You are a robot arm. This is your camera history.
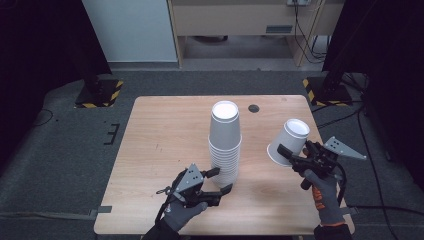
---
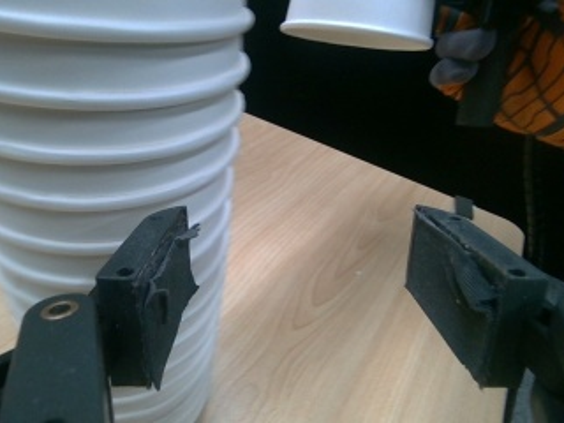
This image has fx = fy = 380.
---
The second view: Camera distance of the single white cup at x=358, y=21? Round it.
0.19 m
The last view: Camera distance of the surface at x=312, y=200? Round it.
0.41 m
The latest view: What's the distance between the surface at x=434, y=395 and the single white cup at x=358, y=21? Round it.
0.23 m
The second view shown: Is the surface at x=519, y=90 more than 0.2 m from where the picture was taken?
yes
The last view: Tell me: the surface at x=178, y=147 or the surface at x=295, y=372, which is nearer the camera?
the surface at x=178, y=147
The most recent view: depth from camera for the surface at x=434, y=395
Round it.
0.25 m
